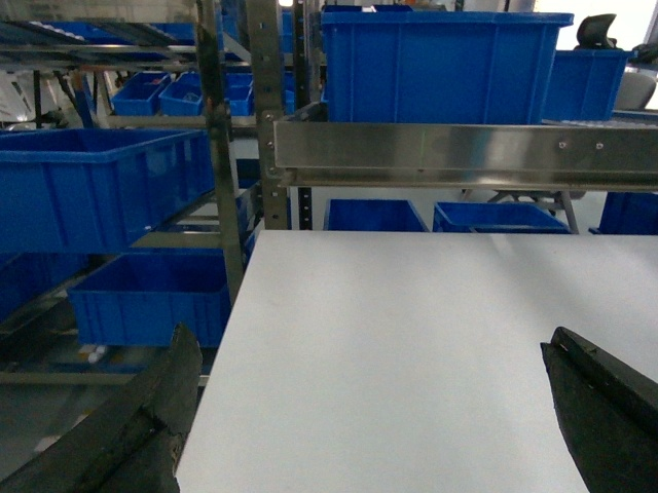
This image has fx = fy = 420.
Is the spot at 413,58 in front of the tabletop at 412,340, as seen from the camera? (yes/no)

No

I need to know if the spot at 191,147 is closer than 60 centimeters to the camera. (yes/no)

No

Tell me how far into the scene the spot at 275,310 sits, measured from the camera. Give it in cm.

52.5 centimeters

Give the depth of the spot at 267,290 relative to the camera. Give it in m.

0.569 meters

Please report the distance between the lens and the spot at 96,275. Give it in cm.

121.0 centimeters

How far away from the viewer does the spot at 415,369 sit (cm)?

43.5 centimeters

